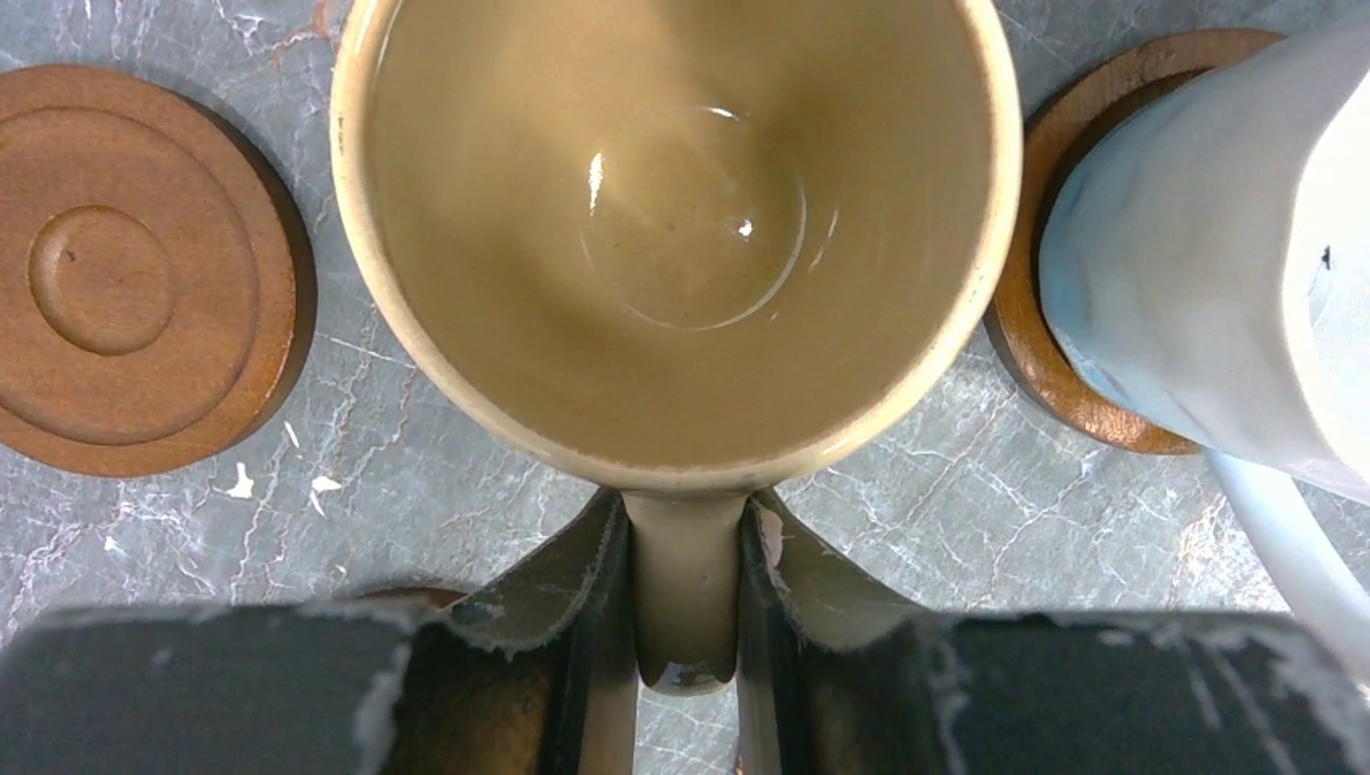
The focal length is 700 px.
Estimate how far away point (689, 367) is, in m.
0.129
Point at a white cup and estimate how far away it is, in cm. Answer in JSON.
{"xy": [1206, 254], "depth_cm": 11.4}
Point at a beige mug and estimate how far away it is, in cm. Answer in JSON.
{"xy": [677, 194], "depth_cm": 14.0}
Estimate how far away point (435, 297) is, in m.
0.093
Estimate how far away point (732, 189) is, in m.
0.140
